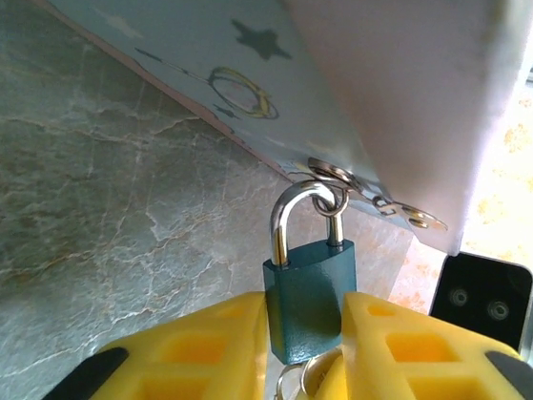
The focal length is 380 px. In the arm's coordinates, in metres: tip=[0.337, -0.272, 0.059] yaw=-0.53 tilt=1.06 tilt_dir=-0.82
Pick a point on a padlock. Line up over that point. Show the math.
Padlock: pixel (308, 281)
Going straight down, the gripper lands at: (305, 310)
Offset right in the picture ≈ 0.003 m
Offset up in the picture ≈ 0.009 m
Picture right, in the arm's axes = (cos(yaw), sin(yaw)) = (cos(-0.53), sin(-0.53)) = (0.863, -0.506)
Picture up, in the arm's axes = (-sin(yaw), cos(yaw)) = (0.506, 0.863)
Move = offset right * picture right + offset up * picture up = 0.003 * (0.863, -0.506) + 0.009 * (0.506, 0.863) = (0.007, 0.006) m
Goal = tip + move = (0.337, -0.272) + (0.007, 0.006) = (0.344, -0.266) m
Length of the move = sqrt(0.007^2 + 0.006^2) = 0.009 m
Lined up already (within 0.02 m)? 0.009 < 0.02, so yes
